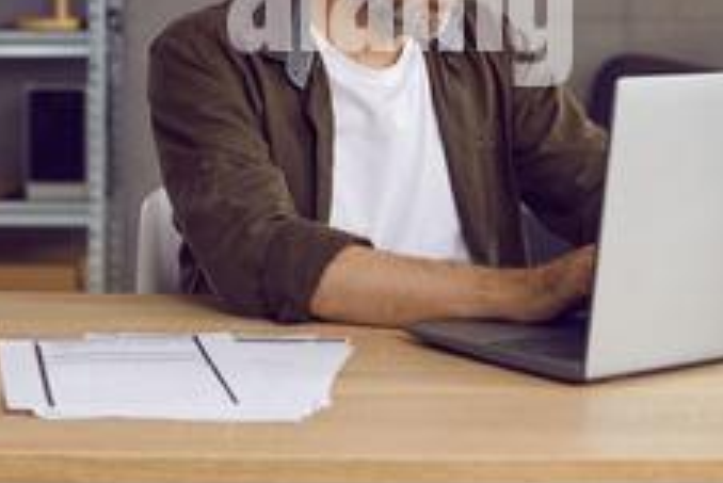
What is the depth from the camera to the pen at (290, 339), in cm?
263.1
